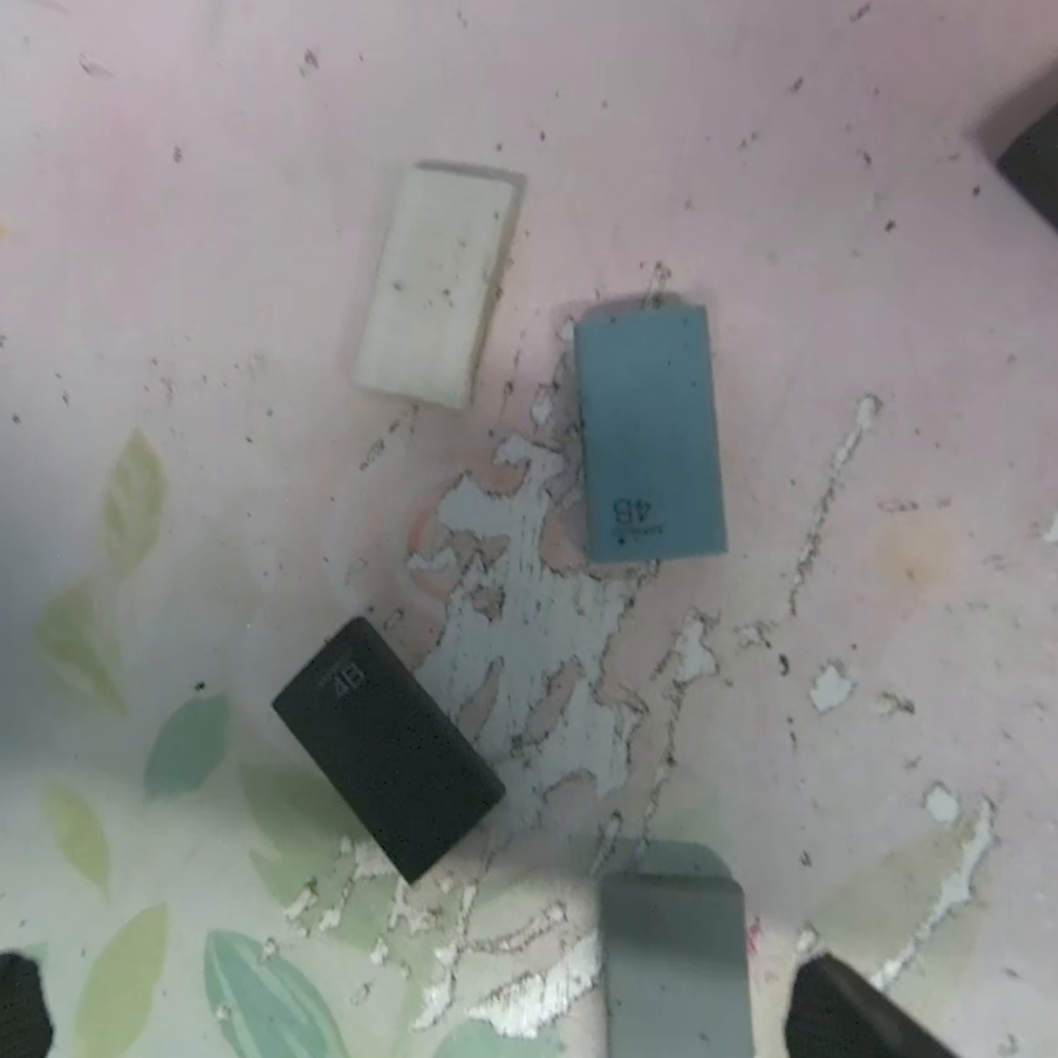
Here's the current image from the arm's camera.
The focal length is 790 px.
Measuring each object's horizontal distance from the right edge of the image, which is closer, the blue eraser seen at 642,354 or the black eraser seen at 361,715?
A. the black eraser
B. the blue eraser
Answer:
B
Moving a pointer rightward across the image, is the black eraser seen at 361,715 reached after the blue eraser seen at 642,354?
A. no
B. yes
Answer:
A
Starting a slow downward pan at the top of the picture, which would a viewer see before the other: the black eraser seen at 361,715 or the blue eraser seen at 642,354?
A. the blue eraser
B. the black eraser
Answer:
A
